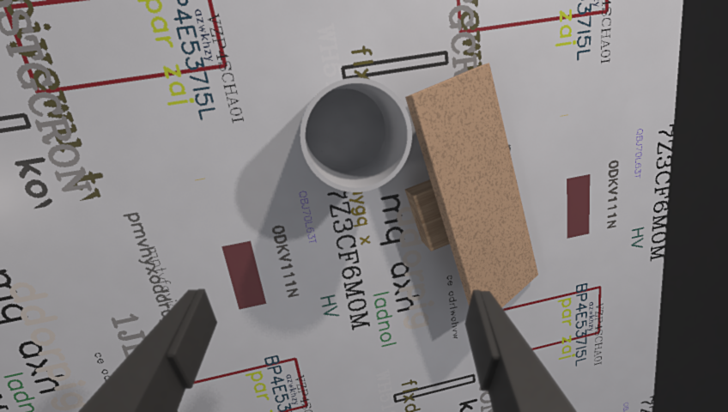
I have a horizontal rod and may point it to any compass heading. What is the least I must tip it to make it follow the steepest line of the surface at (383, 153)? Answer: 89°
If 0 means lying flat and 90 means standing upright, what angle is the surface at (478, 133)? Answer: 25°
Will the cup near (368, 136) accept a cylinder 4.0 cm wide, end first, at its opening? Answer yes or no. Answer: Yes
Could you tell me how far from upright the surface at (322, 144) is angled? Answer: 90°
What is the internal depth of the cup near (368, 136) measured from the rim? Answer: 5.7 cm
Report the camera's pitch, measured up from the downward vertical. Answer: 17°
